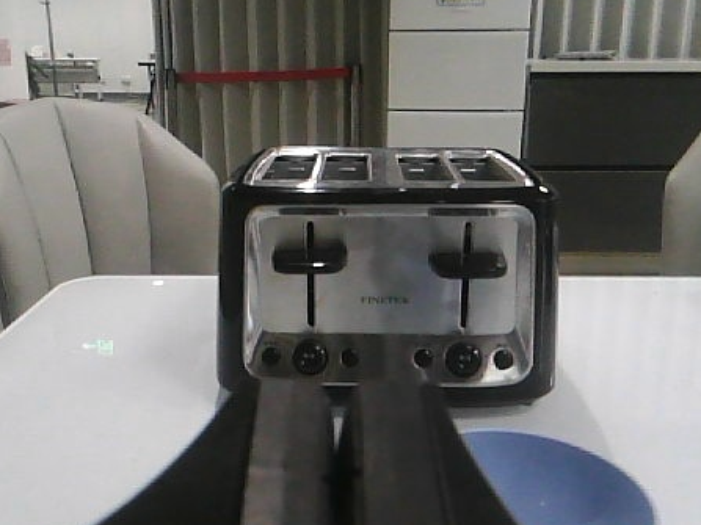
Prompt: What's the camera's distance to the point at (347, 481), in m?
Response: Roughly 0.093 m.

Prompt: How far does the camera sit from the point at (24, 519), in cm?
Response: Roughly 46.4 cm.

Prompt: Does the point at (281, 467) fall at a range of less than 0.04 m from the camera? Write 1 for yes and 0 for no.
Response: 0

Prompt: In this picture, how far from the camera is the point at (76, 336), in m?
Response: Roughly 0.758 m.

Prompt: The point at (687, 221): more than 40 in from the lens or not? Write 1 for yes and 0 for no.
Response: 1

